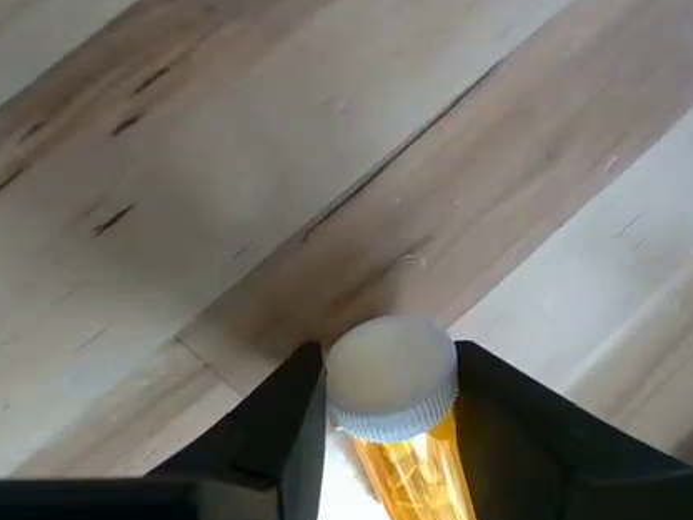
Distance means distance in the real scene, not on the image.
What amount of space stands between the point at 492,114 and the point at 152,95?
65 mm

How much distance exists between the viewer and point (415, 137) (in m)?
0.104

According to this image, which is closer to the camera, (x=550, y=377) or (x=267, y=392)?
(x=267, y=392)

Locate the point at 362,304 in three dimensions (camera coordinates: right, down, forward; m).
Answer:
(0.003, 0.009, 0.112)

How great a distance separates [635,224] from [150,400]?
0.406 ft

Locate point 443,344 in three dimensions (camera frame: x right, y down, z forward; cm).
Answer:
(1.8, 1.5, 9.8)

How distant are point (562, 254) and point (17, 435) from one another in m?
0.121

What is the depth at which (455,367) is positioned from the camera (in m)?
0.095

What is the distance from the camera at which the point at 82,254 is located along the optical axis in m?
0.085

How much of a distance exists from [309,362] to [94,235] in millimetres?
41

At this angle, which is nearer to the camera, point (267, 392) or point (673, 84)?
point (267, 392)

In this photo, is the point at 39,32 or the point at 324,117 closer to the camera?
the point at 39,32

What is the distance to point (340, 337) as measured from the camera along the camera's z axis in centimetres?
11.3

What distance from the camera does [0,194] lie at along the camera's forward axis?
78 mm

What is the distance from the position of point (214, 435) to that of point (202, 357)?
0.036 m

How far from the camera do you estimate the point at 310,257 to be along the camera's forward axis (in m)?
0.103

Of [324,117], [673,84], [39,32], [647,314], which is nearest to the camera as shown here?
[39,32]

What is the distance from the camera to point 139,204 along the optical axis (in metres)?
0.086

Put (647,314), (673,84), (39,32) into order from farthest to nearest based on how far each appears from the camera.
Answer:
(647,314), (673,84), (39,32)

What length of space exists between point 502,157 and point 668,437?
0.139 metres

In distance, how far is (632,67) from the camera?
0.397ft

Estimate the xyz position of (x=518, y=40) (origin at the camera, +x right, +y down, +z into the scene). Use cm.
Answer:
(3.4, -4.3, 10.6)

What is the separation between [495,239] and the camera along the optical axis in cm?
12.2
